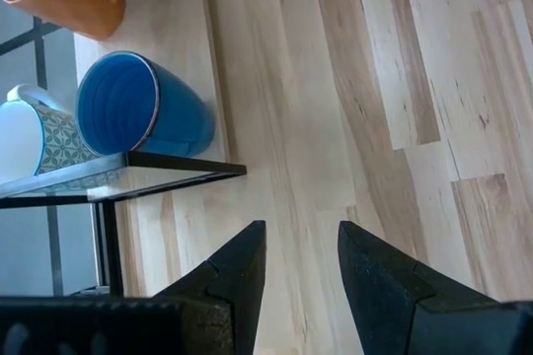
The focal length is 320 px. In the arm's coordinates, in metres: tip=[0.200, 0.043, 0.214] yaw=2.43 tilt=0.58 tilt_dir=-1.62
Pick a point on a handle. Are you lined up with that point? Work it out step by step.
Handle: at (26, 92)
Going straight down, the gripper lands at: (374, 220)
Offset right in the image ≈ -0.305 m
Offset up in the image ≈ 0.124 m
Image right, in the arm's axes = (cos(yaw), sin(yaw)) = (cos(2.43), sin(2.43)) = (-0.757, 0.653)
Image up, in the arm's axes = (-sin(yaw), cos(yaw)) = (-0.653, -0.757)
Move = offset right * image right + offset up * image up = -0.305 * (-0.757, 0.653) + 0.124 * (-0.653, -0.757) = (0.150, -0.293) m
Target = tip + move = (0.200, 0.043) + (0.150, -0.293) = (0.350, -0.250) m
Distance to move = sqrt(0.150^2 + (-0.293)^2) = 0.329 m
Lined up (within 0.02 m)? 0.329 >= 0.02, so no
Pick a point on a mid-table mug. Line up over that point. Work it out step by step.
Mid-table mug: at (33, 146)
Going straight down, the gripper lands at: (374, 220)
Offset right in the image ≈ -0.270 m
Offset up in the image ≈ 0.065 m
Image right, in the arm's axes = (cos(yaw), sin(yaw)) = (cos(2.43), sin(2.43)) = (-0.757, 0.653)
Image up, in the arm's axes = (-sin(yaw), cos(yaw)) = (-0.653, -0.757)
Move = offset right * image right + offset up * image up = -0.270 * (-0.757, 0.653) + 0.065 * (-0.653, -0.757) = (0.162, -0.226) m
Target = tip + move = (0.200, 0.043) + (0.162, -0.226) = (0.362, -0.183) m
Distance to move = sqrt(0.162^2 + (-0.226)^2) = 0.278 m
Lined up to begin with (within 0.02 m)? 0.278 >= 0.02, so no
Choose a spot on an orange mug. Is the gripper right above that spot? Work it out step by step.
Orange mug: at (92, 18)
Going straight down, the gripper lands at: (374, 220)
Offset right in the image ≈ -0.291 m
Offset up in the image ≈ 0.227 m
Image right, in the arm's axes = (cos(yaw), sin(yaw)) = (cos(2.43), sin(2.43)) = (-0.757, 0.653)
Image up, in the arm's axes = (-sin(yaw), cos(yaw)) = (-0.653, -0.757)
Move = offset right * image right + offset up * image up = -0.291 * (-0.757, 0.653) + 0.227 * (-0.653, -0.757) = (0.072, -0.362) m
Target = tip + move = (0.200, 0.043) + (0.072, -0.362) = (0.272, -0.319) m
Distance to move = sqrt(0.072^2 + (-0.362)^2) = 0.369 m
Lined up (within 0.02 m)? 0.369 >= 0.02, so no
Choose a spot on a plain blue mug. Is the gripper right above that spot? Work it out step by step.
Plain blue mug: at (142, 113)
Going straight down, the gripper lands at: (374, 220)
Offset right in the image ≈ -0.201 m
Offset up in the image ≈ 0.103 m
Image right, in the arm's axes = (cos(yaw), sin(yaw)) = (cos(2.43), sin(2.43)) = (-0.757, 0.653)
Image up, in the arm's axes = (-sin(yaw), cos(yaw)) = (-0.653, -0.757)
Move = offset right * image right + offset up * image up = -0.201 * (-0.757, 0.653) + 0.103 * (-0.653, -0.757) = (0.085, -0.209) m
Target = tip + move = (0.200, 0.043) + (0.085, -0.209) = (0.285, -0.166) m
Distance to move = sqrt(0.085^2 + (-0.209)^2) = 0.226 m
Lined up (within 0.02 m)? 0.226 >= 0.02, so no
